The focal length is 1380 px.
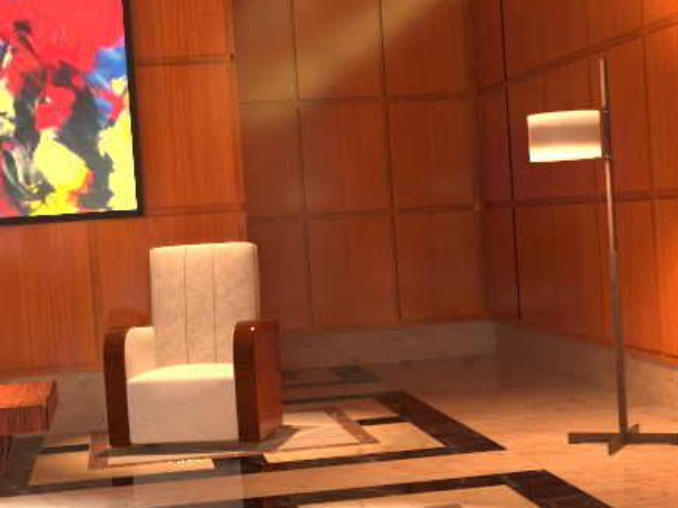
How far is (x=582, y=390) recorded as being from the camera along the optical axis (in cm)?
773

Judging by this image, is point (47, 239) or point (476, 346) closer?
point (47, 239)

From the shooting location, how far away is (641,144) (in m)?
6.87

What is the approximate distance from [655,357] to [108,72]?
10.5 feet

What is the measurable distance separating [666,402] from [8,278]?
3.46m

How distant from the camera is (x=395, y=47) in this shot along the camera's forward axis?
32.2ft

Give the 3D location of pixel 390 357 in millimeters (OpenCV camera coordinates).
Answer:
(369, 744, 9887)

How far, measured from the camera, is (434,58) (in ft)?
32.3

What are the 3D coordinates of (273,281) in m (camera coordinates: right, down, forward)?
(-0.46, 0.19, 9.70)

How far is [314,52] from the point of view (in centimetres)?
972

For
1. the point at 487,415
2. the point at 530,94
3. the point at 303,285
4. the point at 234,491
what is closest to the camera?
the point at 234,491

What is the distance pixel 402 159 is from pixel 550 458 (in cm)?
440

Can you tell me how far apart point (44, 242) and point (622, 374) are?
3.15m

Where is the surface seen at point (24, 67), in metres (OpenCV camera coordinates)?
(-1.64, -0.97, 7.21)

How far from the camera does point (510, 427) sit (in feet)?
21.6

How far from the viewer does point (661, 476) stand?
17.1ft

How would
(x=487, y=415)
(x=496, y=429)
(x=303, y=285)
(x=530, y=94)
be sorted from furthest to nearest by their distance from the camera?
(x=303, y=285)
(x=530, y=94)
(x=487, y=415)
(x=496, y=429)

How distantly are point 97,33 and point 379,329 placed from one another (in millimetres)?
3476

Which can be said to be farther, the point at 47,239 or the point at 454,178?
the point at 454,178

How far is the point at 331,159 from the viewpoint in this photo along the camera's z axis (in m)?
9.75

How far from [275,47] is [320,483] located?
4803 millimetres

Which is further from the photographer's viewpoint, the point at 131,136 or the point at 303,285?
the point at 303,285

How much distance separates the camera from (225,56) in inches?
294
